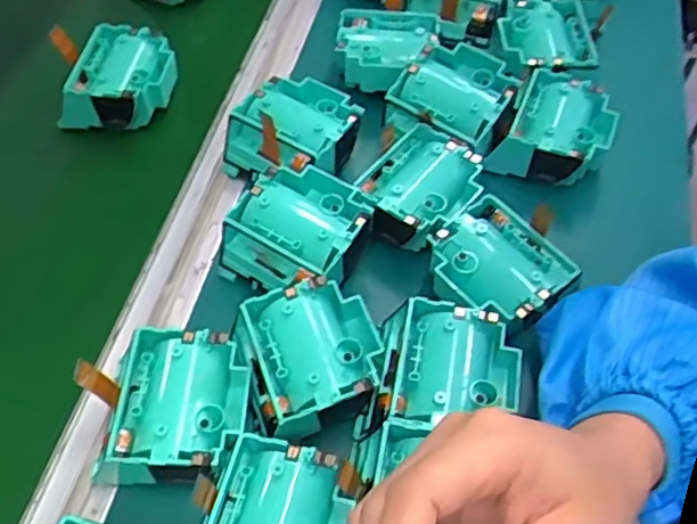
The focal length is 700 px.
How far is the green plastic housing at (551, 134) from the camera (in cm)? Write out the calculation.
Edges: (587, 80), (533, 179)
Physical size ≈ 7.8 cm
Size in the image = √((587 - 533)² + (179 - 80)²) = 113 px
Depth = focal length × physical size / size in the image = 700 × 7.8 / 113 = 48.3 cm
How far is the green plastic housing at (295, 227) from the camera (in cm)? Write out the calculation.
Edges: (326, 172), (262, 288)
Physical size ≈ 8.2 cm
Size in the image = √((326 - 262)² + (288 - 172)²) = 132 px
Depth = focal length × physical size / size in the image = 700 × 8.2 / 132 = 43.5 cm
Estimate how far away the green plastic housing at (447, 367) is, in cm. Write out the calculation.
Edges: (396, 361), (522, 361)
Physical size ≈ 6.7 cm
Size in the image = 522 - 396 = 126 px
Depth = focal length × physical size / size in the image = 700 × 6.7 / 126 = 37.2 cm
